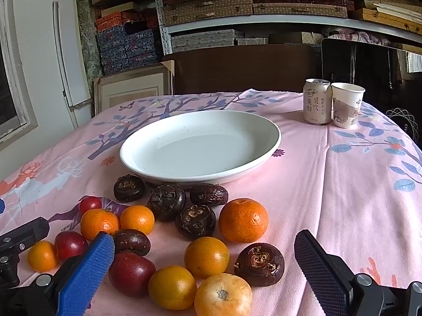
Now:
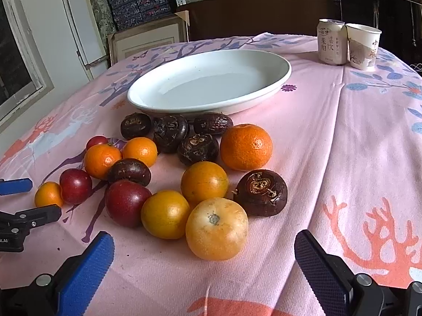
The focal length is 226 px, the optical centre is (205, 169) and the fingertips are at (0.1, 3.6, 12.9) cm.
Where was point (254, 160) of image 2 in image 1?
[253, 235]
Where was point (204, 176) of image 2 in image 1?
[208, 253]
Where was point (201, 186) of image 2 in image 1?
[206, 263]
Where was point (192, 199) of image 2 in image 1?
[198, 274]
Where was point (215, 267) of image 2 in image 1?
out of view
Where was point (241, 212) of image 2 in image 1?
[246, 287]
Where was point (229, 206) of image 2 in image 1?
[235, 282]
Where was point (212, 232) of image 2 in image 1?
[223, 307]
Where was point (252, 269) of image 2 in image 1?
out of view
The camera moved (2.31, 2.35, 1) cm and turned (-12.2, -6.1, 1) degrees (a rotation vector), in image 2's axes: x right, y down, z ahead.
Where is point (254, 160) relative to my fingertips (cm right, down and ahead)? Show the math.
In image 1: (253, 235)
Lens distortion: too large to triangulate
Depth by eye ≈ 18.3 cm
Right of the camera ≈ 4.1 cm
Down from the camera ≈ -0.8 cm
Offset = (right, down, depth) - fingertips = (4.1, -0.8, 18.3) - (0.1, 3.6, 12.9) = (4.0, -4.4, 5.4) cm
Between the fingers? no
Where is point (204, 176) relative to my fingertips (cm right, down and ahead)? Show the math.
In image 1: (208, 253)
Lens distortion: small
Without the rotation = (208, 253) rotated by (12.2, 6.1, -1) degrees = (232, 202)
Parallax in x = 232 - 204 = 28 px
Pixels from centre = 232 - 205 = 27 px
Depth = (focal length * move right - pixels from centre * move ahead) / parallax = (226 * 2.31 - 27 * 1) / 28 = (522.06 - 27) / 28 = 495.06 / 28 = 17.7 cm
Right of the camera = (x - centre x) * depth / focal length = (204 - 205) * 17.7 / 226 = -0.1 cm
Down from the camera = (y - centre y) * depth / focal length = (176 - 169) * 17.7 / 226 = 0.5 cm
Offset = (right, down, depth) - fingertips = (-0.1, 0.5, 17.7) - (0.1, 3.6, 12.9) = (-0.2, -3.1, 4.8) cm
Between the fingers? no
